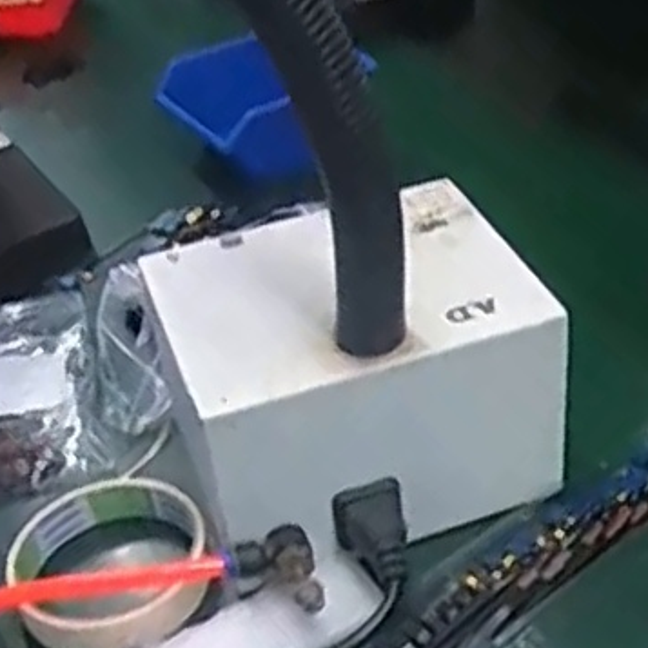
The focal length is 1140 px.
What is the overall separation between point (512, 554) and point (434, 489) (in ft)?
0.145

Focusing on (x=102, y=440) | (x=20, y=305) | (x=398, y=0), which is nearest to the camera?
(x=102, y=440)

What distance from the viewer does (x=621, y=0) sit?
156.3cm

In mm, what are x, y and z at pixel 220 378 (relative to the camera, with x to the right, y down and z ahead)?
(-40, 22, 448)

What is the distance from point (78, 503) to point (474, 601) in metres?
0.189

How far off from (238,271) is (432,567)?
155 mm

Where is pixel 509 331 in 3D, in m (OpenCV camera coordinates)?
(0.076, 0.003, 0.463)

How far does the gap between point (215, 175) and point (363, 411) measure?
42.1 cm

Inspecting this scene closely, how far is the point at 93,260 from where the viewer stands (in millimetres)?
756

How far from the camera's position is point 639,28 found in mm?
1546

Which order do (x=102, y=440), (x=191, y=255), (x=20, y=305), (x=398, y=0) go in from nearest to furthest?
1. (x=191, y=255)
2. (x=102, y=440)
3. (x=20, y=305)
4. (x=398, y=0)

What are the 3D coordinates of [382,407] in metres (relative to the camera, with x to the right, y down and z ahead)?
(0.024, 0.034, 0.464)

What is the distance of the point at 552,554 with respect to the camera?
1.599 feet

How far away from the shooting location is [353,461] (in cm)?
47.4

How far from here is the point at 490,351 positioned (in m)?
0.462

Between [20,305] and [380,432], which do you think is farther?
[20,305]

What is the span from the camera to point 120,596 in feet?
1.536

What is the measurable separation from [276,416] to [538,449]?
125 mm

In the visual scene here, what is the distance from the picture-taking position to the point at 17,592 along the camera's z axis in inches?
18.67

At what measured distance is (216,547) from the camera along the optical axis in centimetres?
48.6

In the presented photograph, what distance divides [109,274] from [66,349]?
2.02 inches

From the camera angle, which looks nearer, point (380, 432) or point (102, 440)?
point (380, 432)

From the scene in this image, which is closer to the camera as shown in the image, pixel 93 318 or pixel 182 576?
pixel 182 576
